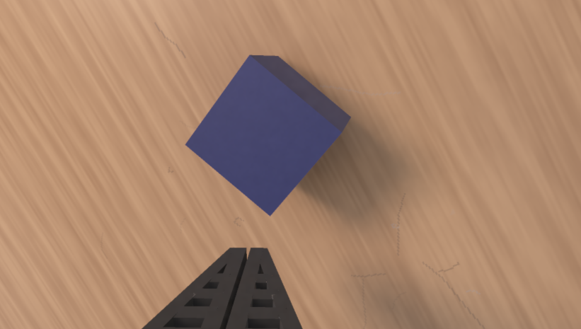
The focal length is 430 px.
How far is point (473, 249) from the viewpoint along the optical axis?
134 millimetres

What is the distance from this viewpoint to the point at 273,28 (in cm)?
13.1

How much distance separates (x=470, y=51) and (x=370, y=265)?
0.073 meters

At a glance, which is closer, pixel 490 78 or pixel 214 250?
pixel 490 78

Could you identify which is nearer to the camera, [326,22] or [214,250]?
[326,22]

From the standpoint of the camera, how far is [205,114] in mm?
142

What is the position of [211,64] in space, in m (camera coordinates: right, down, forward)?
(-0.025, -0.032, 0.138)

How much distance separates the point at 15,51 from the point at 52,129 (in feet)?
0.096

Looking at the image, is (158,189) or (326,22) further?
(158,189)

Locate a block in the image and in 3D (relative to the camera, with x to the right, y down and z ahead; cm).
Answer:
[267,130], at (-0.6, -0.9, 10.9)

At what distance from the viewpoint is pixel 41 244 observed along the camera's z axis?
6.66 inches

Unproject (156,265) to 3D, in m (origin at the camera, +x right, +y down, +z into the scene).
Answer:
(-0.049, 0.037, 0.160)

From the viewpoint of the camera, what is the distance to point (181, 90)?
0.142 metres

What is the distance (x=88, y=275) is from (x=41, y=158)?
0.048 metres

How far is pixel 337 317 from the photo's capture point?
150 mm

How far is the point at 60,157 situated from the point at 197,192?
0.176 feet

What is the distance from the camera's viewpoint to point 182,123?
145mm

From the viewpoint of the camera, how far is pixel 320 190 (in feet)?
0.460
